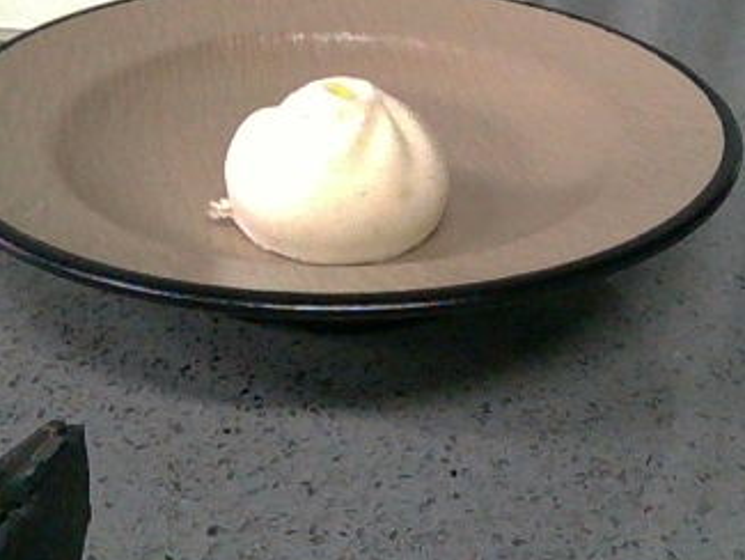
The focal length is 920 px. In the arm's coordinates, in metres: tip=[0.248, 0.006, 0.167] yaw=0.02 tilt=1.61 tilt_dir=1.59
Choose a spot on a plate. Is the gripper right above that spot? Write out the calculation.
Plate: pixel (76, 148)
Spot straight below the gripper: below the image
Error right in the image ~ -0.091 m
Error up in the image ~ 0.162 m
Image right, in the arm's axes = (cos(yaw), sin(yaw)) = (cos(0.02), sin(0.02)) = (1.000, 0.020)
Image up, in the arm's axes = (-sin(yaw), cos(yaw)) = (-0.020, 1.000)
Move = error right * image right + error up * image up = -0.091 * (1.000, 0.020) + 0.162 * (-0.020, 1.000) = (-0.094, 0.160) m
Goal = tip + move = (0.248, 0.006) + (-0.094, 0.160) = (0.154, 0.166) m
Distance to move = sqrt((-0.094)**2 + 0.160**2) = 0.186 m
Lined up (within 0.02 m)? 0.186 >= 0.02, so no
